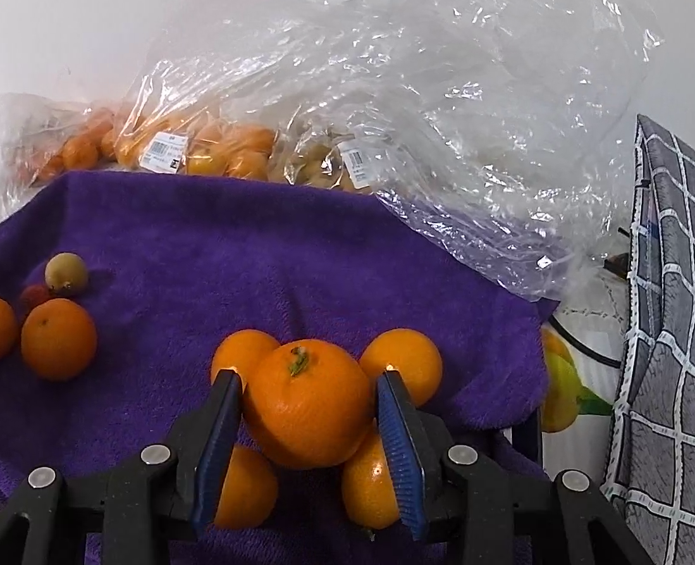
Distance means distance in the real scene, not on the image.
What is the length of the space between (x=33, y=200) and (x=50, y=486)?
259 mm

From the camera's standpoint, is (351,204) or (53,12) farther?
(53,12)

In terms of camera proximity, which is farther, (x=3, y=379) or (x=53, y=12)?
(x=53, y=12)

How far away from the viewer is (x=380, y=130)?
23.9cm

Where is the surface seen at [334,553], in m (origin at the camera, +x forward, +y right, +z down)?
(0.109, -0.002, 0.091)

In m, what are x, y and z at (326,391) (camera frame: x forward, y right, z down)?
(0.104, -0.005, 0.030)

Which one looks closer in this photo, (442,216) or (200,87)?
(442,216)

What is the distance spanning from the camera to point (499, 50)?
0.600 ft

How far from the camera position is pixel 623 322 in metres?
0.201

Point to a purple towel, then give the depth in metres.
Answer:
(237,255), 0.227 metres

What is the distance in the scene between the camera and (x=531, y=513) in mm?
65

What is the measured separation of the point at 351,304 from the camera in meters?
0.203

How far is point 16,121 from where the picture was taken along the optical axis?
25.5 cm

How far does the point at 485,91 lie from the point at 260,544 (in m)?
0.257

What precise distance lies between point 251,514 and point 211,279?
140 millimetres

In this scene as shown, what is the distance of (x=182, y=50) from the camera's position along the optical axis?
295 mm

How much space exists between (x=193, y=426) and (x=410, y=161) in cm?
19.4

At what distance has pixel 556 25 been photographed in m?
0.151
